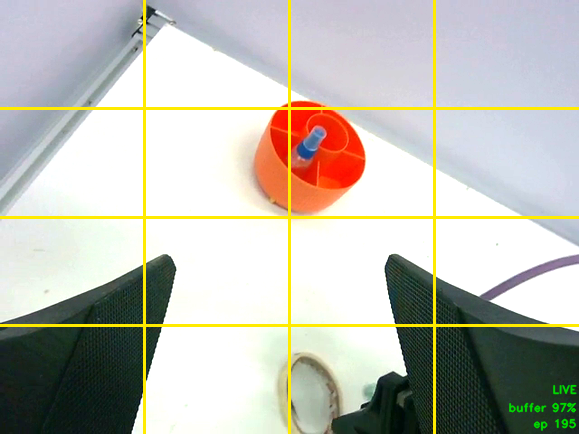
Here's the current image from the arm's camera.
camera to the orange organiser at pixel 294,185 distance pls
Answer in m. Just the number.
0.456
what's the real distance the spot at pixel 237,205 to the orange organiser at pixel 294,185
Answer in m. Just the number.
0.096
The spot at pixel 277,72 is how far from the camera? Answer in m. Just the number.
0.654
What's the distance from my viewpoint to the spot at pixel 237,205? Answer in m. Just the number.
0.503
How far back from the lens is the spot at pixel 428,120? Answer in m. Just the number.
0.662
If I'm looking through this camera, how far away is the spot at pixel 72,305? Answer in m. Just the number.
0.091
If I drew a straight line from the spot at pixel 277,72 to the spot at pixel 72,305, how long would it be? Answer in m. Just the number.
0.637
